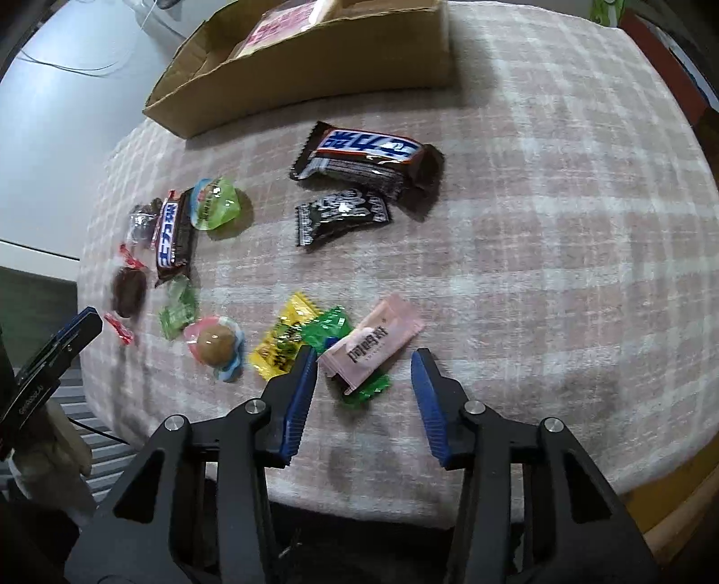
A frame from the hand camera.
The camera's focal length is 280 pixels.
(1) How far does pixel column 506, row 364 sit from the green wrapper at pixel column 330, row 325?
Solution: 85 mm.
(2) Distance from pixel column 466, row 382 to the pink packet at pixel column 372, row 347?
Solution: 47 mm.
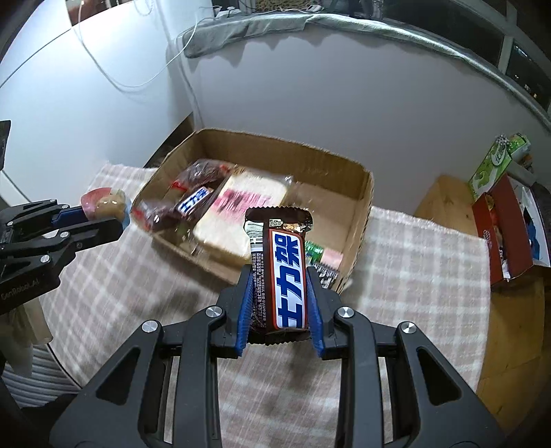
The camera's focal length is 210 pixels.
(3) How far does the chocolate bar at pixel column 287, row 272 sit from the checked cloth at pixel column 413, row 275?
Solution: 192 mm.
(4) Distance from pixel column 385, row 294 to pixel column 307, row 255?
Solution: 101 mm.
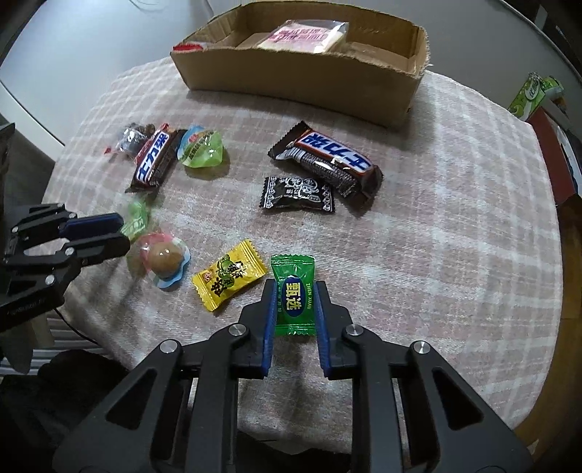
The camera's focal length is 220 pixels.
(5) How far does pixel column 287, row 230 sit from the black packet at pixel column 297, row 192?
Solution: 26 mm.
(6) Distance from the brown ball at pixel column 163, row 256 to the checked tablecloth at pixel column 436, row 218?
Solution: 201 mm.
